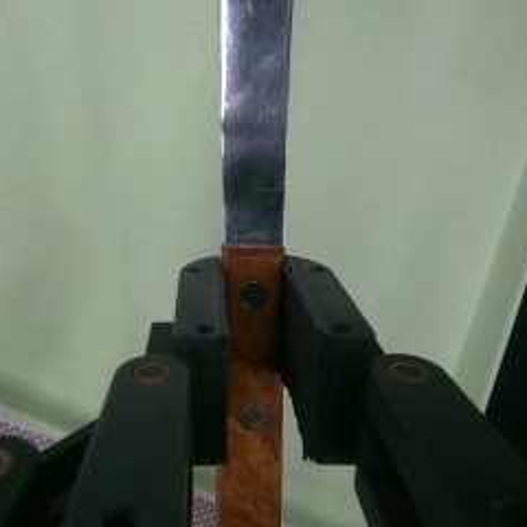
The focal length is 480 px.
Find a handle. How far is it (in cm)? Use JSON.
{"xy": [253, 330], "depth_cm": 9.7}
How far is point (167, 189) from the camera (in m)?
0.175
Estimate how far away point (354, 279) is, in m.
0.193
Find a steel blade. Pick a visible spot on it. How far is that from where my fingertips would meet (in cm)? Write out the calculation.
Where the fingertips would meet: at (256, 291), depth ≈ 11.2 cm
Steel blade: at (255, 132), depth ≈ 9.1 cm
Ahead = object depth - fingertip depth = 9.1 - 11.2 = -2.1 cm
Right of the fingertips ≈ -0.2 cm
Down from the fingertips ≈ -3.2 cm
Total distance = √(ahead² + right² + down²) = √((-2.1)² + (-0.2)² + (-3.2)²) = 3.8 cm
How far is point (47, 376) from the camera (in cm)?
15.6
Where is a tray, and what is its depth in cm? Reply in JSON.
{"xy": [23, 165], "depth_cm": 16.1}
